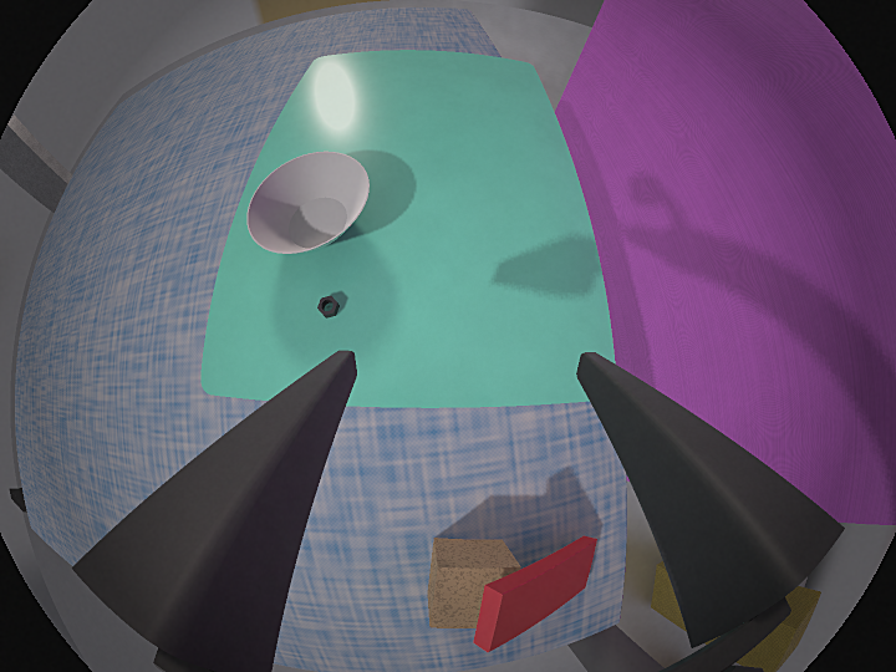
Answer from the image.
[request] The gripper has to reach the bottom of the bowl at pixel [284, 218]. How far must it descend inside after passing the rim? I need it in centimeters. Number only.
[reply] 3.2
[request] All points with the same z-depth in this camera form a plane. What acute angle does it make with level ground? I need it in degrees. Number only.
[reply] 14
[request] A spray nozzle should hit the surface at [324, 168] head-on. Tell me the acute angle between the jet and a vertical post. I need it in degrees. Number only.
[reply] 58
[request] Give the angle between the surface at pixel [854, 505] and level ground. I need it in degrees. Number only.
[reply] 90
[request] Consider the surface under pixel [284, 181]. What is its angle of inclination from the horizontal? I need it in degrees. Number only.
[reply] 58
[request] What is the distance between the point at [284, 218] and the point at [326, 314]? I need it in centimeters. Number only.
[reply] 9.3
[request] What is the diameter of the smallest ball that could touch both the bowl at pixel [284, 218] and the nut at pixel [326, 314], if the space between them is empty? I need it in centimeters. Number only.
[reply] 3.3
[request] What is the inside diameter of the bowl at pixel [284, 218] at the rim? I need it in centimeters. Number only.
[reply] 9.0
